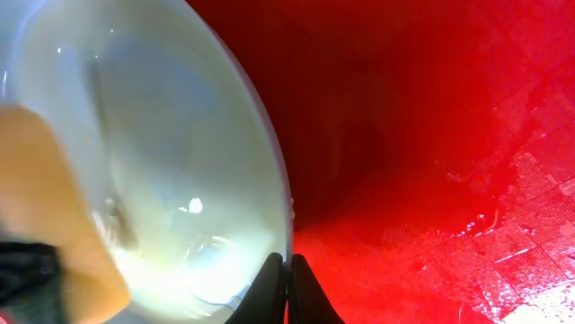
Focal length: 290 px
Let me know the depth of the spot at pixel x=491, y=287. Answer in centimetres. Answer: 8.9 cm
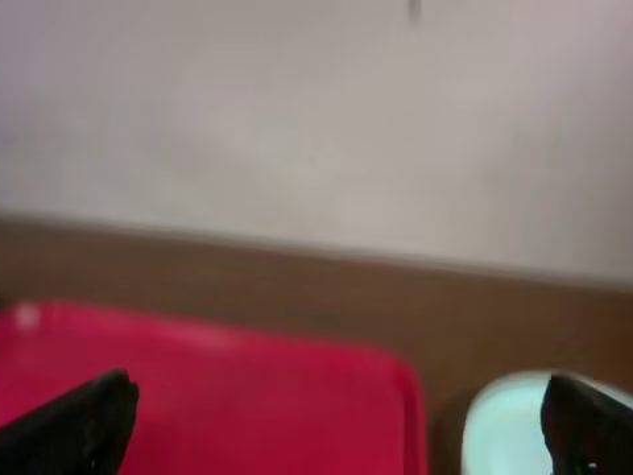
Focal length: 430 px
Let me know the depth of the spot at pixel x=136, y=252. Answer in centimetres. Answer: 61.1 cm
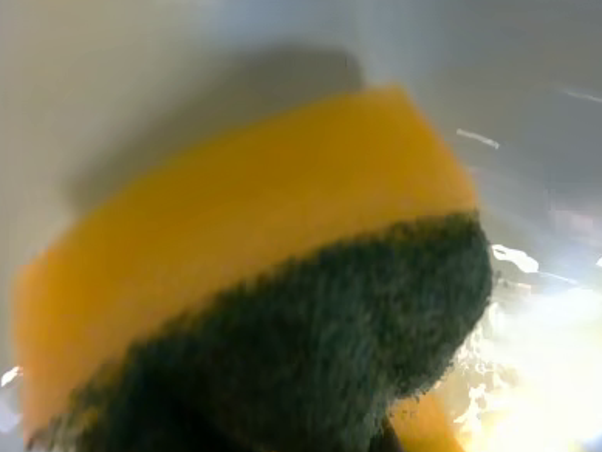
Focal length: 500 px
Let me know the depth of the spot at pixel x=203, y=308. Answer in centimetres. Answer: 6.9 cm
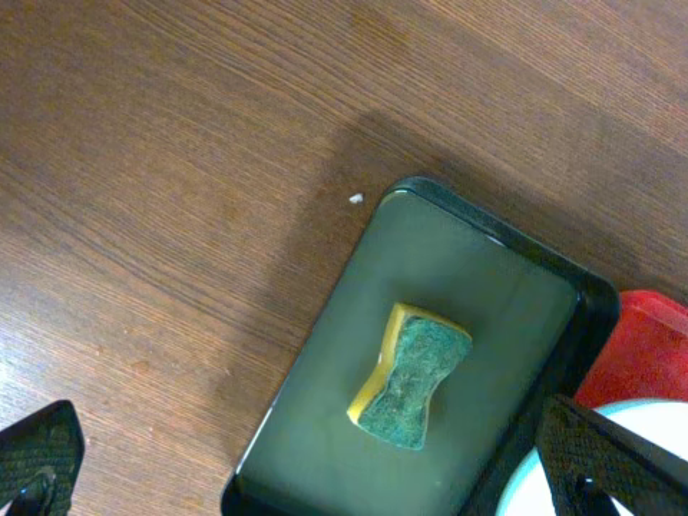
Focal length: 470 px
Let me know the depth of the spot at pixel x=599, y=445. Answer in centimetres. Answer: 7.9 cm
